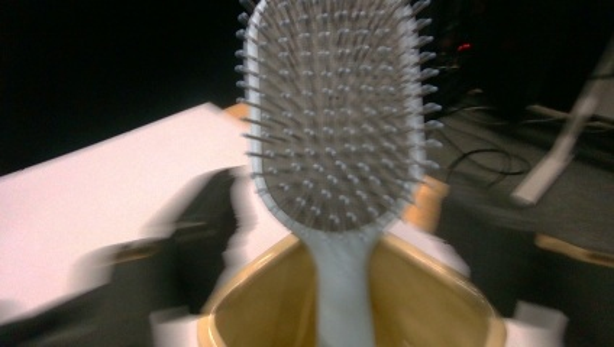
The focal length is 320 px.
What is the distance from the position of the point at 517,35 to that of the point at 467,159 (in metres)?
0.581

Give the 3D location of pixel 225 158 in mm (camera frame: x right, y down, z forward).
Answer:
(-97, -18, 378)

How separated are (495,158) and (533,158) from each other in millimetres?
161

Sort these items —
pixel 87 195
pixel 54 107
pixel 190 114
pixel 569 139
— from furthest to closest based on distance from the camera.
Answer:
pixel 569 139, pixel 54 107, pixel 190 114, pixel 87 195

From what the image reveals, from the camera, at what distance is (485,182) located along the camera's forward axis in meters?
1.306

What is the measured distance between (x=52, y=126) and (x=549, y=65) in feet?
5.413

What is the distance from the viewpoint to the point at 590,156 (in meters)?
1.389

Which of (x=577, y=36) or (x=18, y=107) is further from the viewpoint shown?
(x=577, y=36)

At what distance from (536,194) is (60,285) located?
143.3 cm

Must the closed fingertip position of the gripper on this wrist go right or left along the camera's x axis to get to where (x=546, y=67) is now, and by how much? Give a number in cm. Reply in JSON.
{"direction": "right", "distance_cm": 97.8}

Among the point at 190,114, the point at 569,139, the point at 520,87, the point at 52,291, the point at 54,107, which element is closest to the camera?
the point at 52,291

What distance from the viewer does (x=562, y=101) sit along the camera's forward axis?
1.461 metres

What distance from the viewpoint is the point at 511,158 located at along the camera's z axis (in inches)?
55.93

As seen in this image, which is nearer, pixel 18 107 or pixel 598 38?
pixel 18 107

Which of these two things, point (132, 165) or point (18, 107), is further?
point (18, 107)

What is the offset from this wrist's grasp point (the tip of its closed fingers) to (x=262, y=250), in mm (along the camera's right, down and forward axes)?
(-46, 59, 154)

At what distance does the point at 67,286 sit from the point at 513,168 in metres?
1.568

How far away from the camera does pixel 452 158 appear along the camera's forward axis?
144.5 cm

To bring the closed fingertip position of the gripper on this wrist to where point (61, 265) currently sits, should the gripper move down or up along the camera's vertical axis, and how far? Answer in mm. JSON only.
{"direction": "down", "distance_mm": 70}

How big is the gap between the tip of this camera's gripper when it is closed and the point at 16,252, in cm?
31.3

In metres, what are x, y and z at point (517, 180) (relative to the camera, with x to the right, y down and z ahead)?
(0.884, 0.029, 1.309)

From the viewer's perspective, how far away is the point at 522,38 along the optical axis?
4.441 ft

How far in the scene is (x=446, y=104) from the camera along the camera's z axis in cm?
176.6

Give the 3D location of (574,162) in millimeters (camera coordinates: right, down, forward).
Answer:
(1171, -46, 1366)

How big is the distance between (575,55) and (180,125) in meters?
1.642

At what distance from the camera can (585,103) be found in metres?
1.185

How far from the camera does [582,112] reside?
47.31 inches
